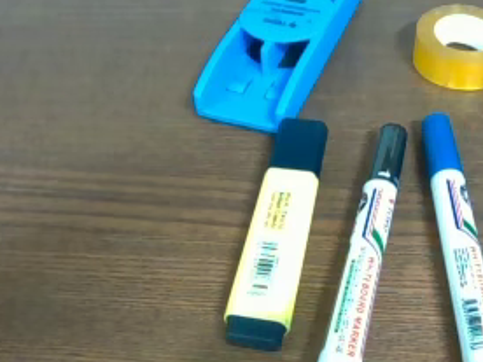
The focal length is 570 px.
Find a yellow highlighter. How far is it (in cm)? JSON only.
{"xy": [279, 233], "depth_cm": 23.5}
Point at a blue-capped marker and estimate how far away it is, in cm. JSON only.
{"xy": [462, 256], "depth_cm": 22.9}
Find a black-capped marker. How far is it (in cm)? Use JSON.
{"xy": [359, 263], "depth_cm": 23.0}
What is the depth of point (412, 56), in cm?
33.5
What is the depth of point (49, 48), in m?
0.363
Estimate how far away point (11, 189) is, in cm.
28.7
